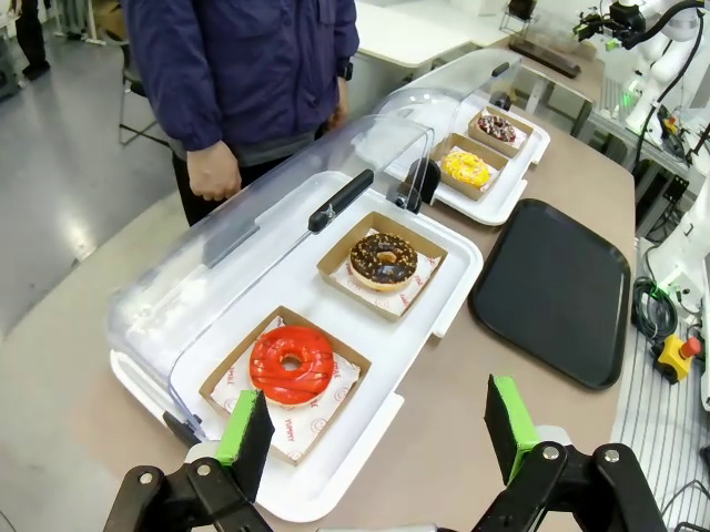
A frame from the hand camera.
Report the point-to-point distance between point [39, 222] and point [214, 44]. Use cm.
approximately 175.9cm
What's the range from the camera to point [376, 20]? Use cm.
approximately 119.9cm
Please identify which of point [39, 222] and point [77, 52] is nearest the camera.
point [39, 222]
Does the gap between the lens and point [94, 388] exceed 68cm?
no
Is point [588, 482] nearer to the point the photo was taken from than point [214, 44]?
yes
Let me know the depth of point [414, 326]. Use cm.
approximately 51.0cm
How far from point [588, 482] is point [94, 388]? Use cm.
approximately 50.0cm
